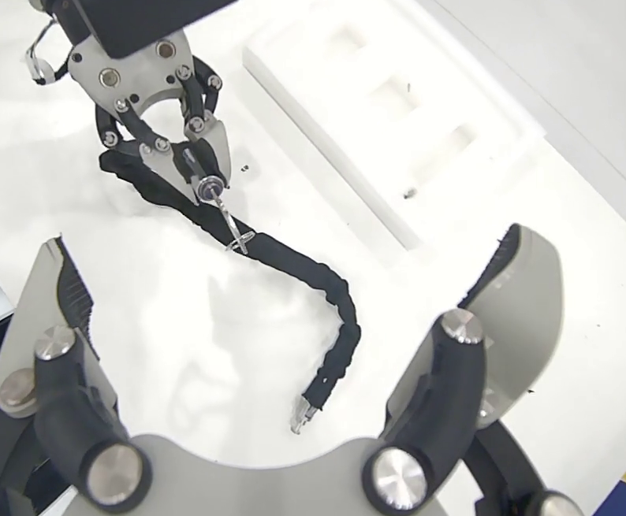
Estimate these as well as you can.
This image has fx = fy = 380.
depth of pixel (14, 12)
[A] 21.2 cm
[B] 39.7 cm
B
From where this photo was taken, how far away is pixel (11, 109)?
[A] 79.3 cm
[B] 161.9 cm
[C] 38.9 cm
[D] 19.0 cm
C
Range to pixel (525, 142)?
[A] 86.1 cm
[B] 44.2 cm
B
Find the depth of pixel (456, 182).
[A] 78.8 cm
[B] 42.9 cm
B
